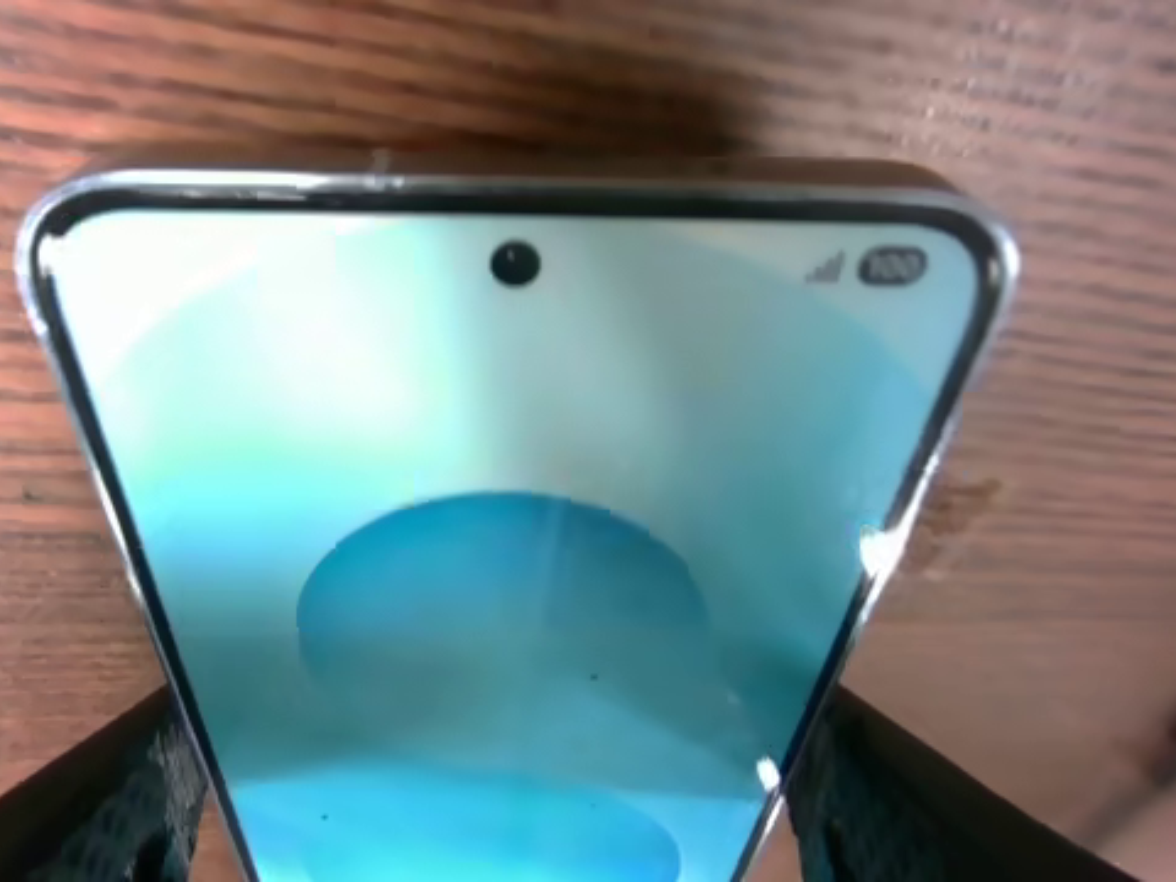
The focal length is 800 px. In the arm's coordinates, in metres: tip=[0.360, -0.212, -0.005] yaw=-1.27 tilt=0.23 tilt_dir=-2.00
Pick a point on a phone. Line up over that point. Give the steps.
Phone: at (510, 412)
Going straight down, the gripper lands at: (485, 724)
Gap right in the picture ≈ 0.001 m
Gap up in the picture ≈ 0.050 m
Picture right, in the arm's axes = (cos(yaw), sin(yaw)) = (cos(-1.27), sin(-1.27)) = (0.296, -0.955)
Picture up, in the arm's axes = (-sin(yaw), cos(yaw)) = (0.955, 0.296)
Move = gap right · picture right + gap up · picture up = 0.001 · (0.296, -0.955) + 0.050 · (0.955, 0.296) = (0.048, 0.014) m
New position = tip + move = (0.360, -0.212) + (0.048, 0.014) = (0.408, -0.198) m
Length of the move = √(0.048² + 0.014²) = 0.050 m
Already lined up (within 0.02 m)? 0.050 ≥ 0.02, so no
